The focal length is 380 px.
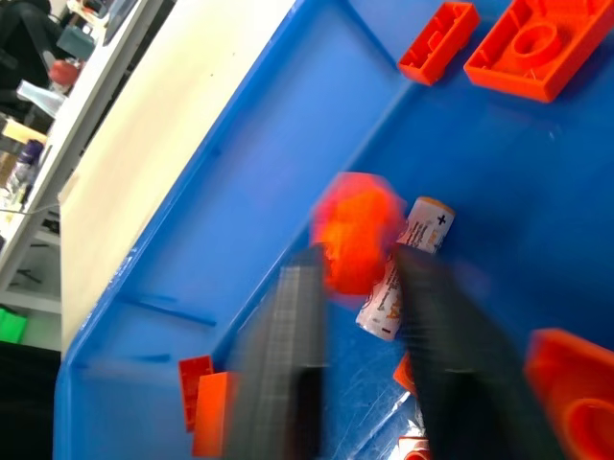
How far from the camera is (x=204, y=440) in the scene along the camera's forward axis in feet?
0.496

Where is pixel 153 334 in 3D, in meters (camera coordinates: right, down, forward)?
(-0.070, 0.050, 0.177)

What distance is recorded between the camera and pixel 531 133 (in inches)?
5.08

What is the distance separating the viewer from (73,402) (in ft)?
0.521

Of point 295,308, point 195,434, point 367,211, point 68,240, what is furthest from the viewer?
point 68,240

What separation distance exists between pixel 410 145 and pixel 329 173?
1.54 inches

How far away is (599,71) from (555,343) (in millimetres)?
91

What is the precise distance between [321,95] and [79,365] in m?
0.163

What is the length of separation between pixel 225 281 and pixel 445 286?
12.5cm

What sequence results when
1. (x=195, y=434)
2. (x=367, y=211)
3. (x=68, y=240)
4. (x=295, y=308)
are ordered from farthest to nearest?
(x=68, y=240), (x=195, y=434), (x=367, y=211), (x=295, y=308)

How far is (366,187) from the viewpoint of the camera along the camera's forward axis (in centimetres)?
10.7

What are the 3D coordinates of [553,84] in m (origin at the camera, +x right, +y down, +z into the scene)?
(0.078, -0.045, 0.117)

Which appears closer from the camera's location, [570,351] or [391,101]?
[570,351]

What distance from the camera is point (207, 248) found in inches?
6.86

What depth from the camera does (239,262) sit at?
0.181 metres

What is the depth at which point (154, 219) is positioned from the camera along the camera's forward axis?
0.165 m

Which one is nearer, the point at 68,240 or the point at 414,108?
the point at 414,108

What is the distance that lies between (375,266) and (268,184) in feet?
0.287

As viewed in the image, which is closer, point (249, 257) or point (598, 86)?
point (598, 86)

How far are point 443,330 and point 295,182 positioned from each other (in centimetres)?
12.0

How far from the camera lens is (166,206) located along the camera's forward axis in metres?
0.162

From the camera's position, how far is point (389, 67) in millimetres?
172

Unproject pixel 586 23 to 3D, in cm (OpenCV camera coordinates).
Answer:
(8.6, -6.3, 11.4)
